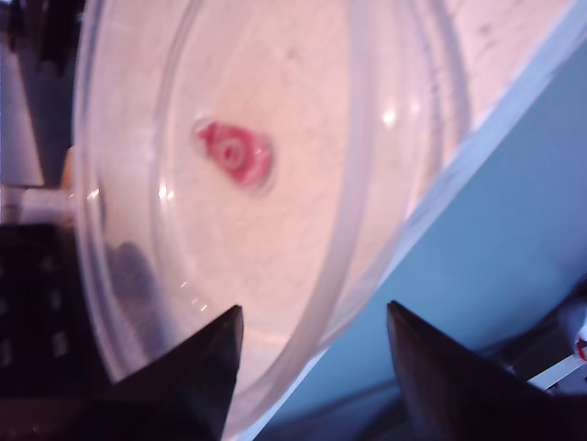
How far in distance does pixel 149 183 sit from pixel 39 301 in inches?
4.51

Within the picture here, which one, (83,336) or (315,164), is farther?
(83,336)

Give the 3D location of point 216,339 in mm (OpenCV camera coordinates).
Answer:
(-22, 28, 106)

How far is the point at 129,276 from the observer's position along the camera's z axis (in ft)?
1.100

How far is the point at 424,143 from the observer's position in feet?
0.469

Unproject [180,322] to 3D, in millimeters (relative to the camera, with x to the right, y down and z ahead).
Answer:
(-86, 65, 288)

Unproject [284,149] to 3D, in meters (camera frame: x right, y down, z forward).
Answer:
(-0.009, -0.038, 0.200)

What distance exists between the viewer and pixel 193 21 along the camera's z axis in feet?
0.892

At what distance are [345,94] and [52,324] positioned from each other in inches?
10.19

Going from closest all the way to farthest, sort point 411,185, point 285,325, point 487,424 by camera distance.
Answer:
point 487,424, point 411,185, point 285,325

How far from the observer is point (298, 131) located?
192 mm

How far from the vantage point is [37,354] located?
0.897 feet

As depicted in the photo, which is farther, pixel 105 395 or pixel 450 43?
pixel 450 43

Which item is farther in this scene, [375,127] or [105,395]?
[375,127]

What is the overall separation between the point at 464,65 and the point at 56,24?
0.511 m

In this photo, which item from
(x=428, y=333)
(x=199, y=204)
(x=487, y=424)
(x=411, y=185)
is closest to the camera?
(x=487, y=424)

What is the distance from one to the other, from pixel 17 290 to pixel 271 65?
24.2 cm

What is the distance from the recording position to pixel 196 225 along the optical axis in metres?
0.270

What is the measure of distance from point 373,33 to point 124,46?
0.294 m

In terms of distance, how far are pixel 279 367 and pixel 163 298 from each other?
13.6cm

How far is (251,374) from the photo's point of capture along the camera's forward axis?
0.735ft

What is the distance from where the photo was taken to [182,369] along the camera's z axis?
9.1 cm

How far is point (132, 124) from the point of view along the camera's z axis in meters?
0.353
